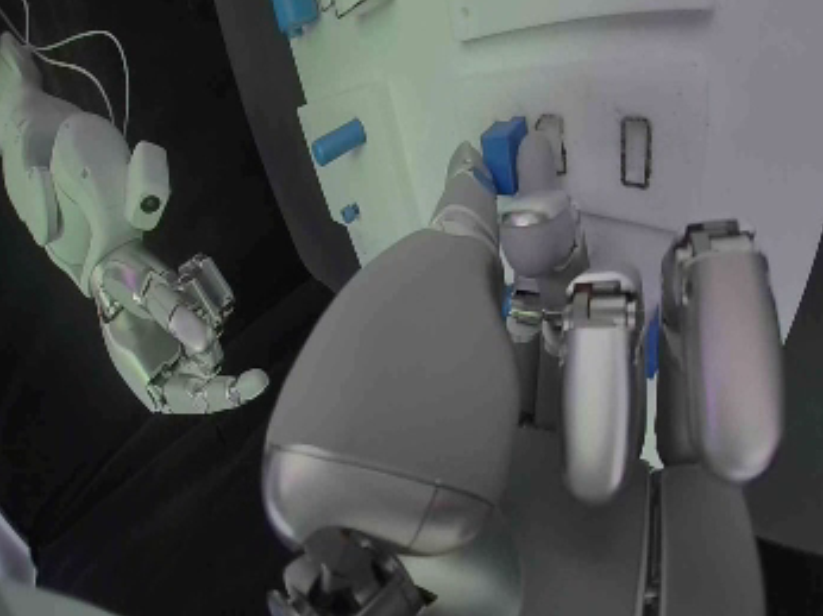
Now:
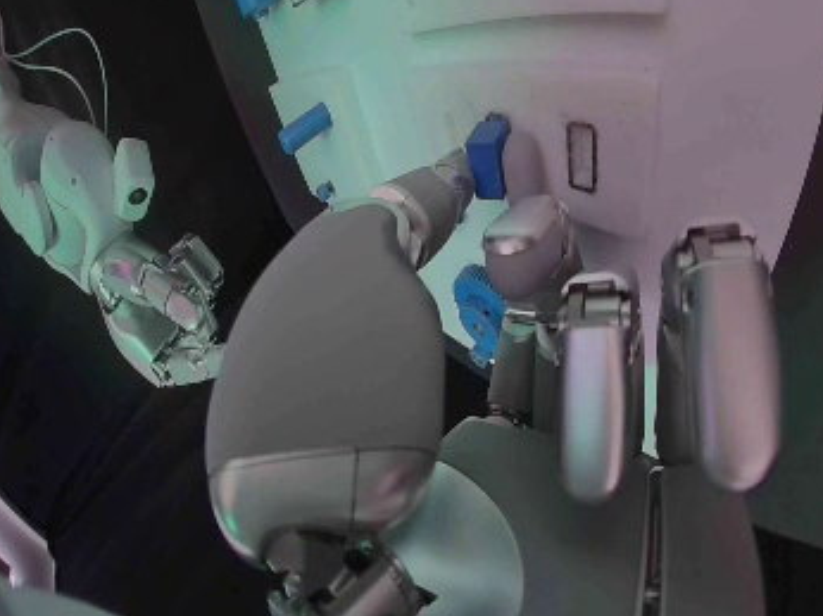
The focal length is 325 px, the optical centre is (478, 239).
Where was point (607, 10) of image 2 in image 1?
[661, 10]
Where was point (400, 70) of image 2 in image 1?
[447, 81]
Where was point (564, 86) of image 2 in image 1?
[619, 85]
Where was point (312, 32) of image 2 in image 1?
[351, 48]
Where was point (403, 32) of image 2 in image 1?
[452, 41]
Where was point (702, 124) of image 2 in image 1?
[747, 112]
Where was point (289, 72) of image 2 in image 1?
[319, 93]
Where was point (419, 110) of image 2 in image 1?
[465, 121]
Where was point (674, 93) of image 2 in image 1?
[721, 85]
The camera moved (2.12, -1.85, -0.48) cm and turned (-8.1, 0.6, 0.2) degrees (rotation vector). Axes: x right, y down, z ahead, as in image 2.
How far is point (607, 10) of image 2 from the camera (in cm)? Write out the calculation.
In image 1: (661, 10)
Lens distortion: too large to triangulate
Depth ≈ 8.3 cm
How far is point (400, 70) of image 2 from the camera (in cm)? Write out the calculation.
In image 1: (447, 81)
Lens distortion: too large to triangulate
Depth ≈ 15.2 cm
